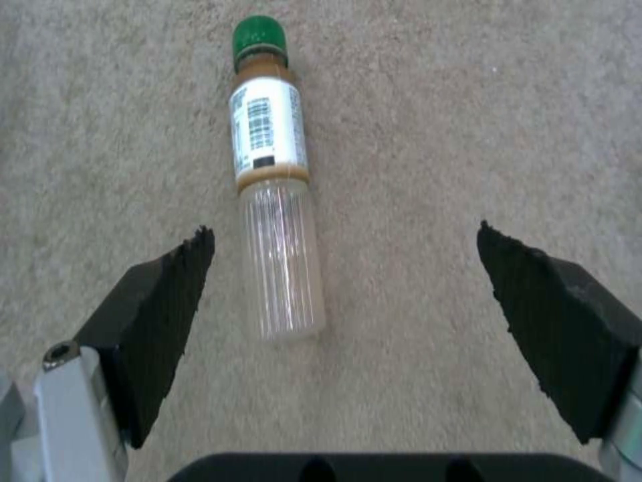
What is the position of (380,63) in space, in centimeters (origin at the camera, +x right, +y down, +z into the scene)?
(4.5, -10.3, 25.3)

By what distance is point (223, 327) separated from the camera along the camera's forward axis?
251 millimetres

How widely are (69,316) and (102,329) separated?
0.249 meters

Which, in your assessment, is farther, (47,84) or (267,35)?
(47,84)

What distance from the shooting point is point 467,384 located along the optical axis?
0.221 meters

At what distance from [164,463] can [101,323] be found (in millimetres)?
215

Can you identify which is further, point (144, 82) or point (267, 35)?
point (144, 82)

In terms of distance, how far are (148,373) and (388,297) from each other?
0.178 m

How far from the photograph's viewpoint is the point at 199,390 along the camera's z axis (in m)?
0.248

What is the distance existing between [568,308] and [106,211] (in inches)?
12.15

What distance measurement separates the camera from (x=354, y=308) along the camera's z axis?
0.237m

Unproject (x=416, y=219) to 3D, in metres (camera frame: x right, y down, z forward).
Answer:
(0.069, -0.011, 0.238)

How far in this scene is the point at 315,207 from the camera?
0.246 metres

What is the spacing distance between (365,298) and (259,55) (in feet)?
0.483

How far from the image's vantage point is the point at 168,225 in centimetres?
26.0

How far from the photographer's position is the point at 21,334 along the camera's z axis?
0.886 ft

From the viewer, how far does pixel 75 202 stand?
275mm

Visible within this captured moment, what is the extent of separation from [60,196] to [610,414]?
0.359 m

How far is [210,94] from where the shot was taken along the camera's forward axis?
0.268 metres

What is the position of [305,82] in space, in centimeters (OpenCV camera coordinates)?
(-1.3, -9.3, 25.8)
